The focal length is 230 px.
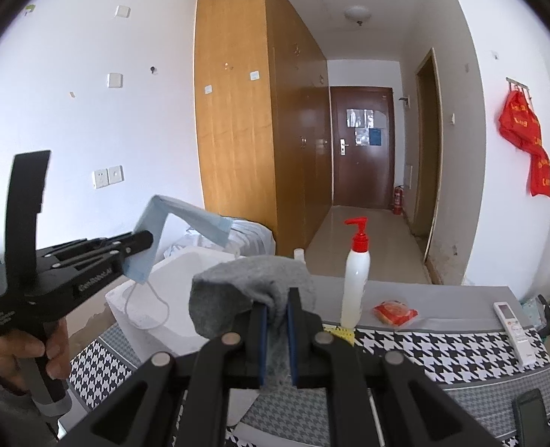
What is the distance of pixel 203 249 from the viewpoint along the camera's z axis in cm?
35.0

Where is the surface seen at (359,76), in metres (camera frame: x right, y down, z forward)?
(1.367, -2.423, 3.012)

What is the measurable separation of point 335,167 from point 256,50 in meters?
2.767

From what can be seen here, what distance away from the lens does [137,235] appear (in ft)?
0.624

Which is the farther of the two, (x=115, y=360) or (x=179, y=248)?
(x=179, y=248)

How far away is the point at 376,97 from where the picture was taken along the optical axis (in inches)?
119.61

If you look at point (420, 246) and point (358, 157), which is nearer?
point (420, 246)

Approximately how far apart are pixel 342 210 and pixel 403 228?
108.6 cm

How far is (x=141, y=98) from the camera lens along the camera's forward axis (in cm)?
102.7

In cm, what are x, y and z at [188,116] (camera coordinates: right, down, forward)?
(-60.8, -75.9, 142.1)

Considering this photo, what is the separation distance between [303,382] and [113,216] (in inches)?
49.91

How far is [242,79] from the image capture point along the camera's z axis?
127.9cm

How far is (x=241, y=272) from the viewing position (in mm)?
110

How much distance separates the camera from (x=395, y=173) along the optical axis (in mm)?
3346

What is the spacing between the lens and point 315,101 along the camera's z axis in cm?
236.6

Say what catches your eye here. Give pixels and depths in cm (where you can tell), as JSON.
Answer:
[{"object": "foam box", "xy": [186, 268], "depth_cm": 33.7}, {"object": "houndstooth table cloth", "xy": [445, 351], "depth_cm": 26.8}, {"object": "white remote", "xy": [512, 326]}, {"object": "white pump bottle", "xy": [357, 279], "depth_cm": 33.7}, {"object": "face mask", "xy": [186, 215]}, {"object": "red snack packet", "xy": [395, 311], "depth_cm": 36.5}]

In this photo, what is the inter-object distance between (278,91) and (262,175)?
600 millimetres

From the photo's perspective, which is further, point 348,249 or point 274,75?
point 348,249
